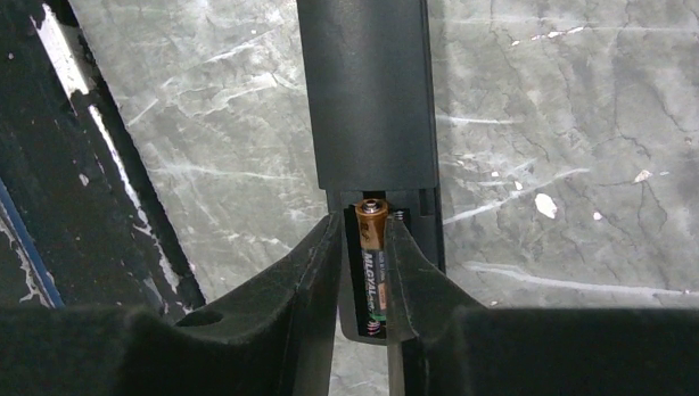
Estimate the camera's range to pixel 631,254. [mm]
148 mm or so.
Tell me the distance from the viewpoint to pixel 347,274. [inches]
It's 6.4 in away.
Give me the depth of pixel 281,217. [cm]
Approximately 18.1 cm.
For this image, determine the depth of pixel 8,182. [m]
Maybe 0.213 m.
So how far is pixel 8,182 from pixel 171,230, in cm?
They're about 7.6 cm apart.
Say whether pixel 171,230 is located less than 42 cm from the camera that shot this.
yes
